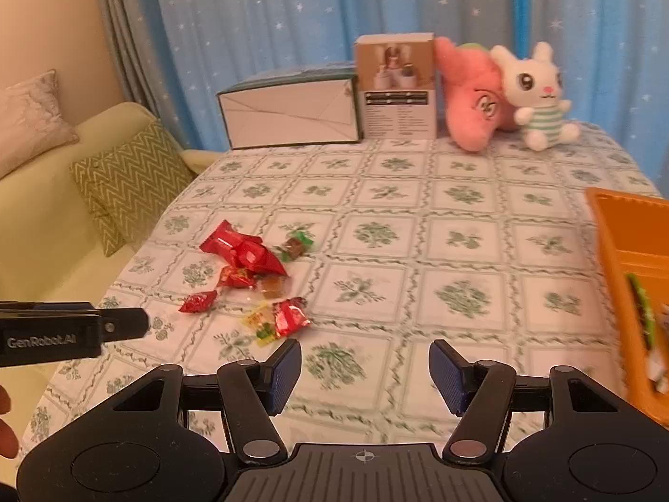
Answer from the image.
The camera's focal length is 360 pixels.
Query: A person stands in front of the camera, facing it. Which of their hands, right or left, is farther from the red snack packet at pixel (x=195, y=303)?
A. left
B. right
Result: A
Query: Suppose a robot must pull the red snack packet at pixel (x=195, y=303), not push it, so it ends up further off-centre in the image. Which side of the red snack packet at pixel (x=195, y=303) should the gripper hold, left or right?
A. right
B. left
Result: B
